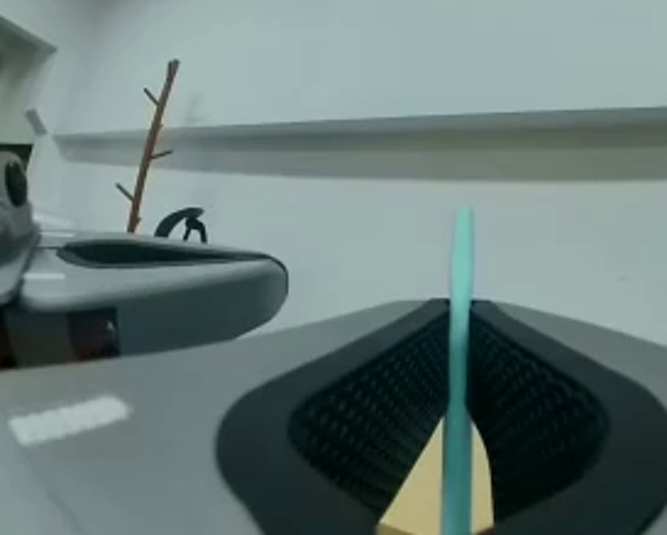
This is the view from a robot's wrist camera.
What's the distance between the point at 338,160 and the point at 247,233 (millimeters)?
460 millimeters
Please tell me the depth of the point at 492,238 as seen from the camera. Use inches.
37.3 inches
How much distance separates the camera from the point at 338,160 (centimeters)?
124.1 centimeters
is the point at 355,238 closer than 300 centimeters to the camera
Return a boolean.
true
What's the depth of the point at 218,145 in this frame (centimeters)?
160.7 centimeters
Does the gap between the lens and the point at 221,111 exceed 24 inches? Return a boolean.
true
